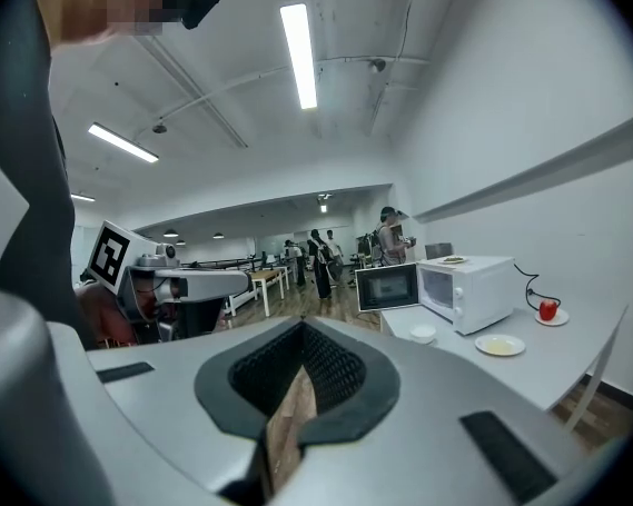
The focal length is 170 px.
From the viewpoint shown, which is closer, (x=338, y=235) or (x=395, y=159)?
(x=395, y=159)

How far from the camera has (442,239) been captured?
6.860ft

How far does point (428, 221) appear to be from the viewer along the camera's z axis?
235.5cm

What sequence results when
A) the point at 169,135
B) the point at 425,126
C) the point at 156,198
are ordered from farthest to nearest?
the point at 156,198 > the point at 169,135 > the point at 425,126

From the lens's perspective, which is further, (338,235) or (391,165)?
(338,235)

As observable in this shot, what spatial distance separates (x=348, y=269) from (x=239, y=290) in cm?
506.0

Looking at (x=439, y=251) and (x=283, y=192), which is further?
(x=283, y=192)

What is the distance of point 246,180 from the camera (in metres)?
2.850

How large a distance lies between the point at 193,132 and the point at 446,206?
4.207 metres

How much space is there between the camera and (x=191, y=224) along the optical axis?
412.2 cm

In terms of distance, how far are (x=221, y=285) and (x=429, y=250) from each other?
2715 mm

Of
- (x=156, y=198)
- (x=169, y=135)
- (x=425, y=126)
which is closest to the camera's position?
(x=425, y=126)

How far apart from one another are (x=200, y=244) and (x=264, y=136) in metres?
3.475

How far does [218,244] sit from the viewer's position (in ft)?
13.952

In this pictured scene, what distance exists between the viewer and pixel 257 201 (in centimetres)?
287.3

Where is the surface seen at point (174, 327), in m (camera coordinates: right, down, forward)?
(-0.166, 0.092, 0.154)

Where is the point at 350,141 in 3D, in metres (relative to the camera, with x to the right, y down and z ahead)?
(0.664, -2.049, 2.710)

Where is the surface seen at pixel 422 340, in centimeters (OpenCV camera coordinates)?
(40.5, 34.3, 56.0)

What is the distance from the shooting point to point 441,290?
0.758 metres

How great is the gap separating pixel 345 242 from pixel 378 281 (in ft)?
12.943

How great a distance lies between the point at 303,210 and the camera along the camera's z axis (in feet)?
14.960

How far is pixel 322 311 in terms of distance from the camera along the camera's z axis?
3.097m

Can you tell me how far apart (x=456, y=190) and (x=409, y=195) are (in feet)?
3.676
